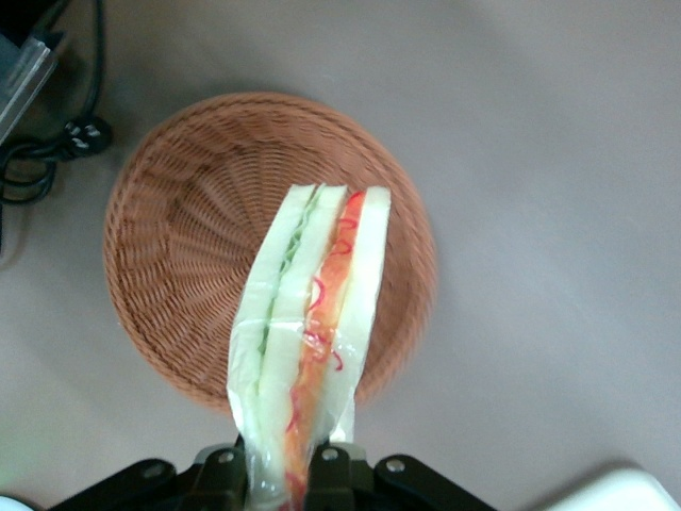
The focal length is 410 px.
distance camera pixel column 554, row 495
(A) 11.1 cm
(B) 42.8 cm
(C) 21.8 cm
B

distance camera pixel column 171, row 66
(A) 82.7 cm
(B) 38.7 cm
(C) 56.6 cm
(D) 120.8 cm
B

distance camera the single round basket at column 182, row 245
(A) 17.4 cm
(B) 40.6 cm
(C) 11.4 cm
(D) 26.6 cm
B

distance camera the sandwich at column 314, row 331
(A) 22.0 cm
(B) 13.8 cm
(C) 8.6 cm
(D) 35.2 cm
B

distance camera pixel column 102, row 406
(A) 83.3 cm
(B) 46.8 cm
B

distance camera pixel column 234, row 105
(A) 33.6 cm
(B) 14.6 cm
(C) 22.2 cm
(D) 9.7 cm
A

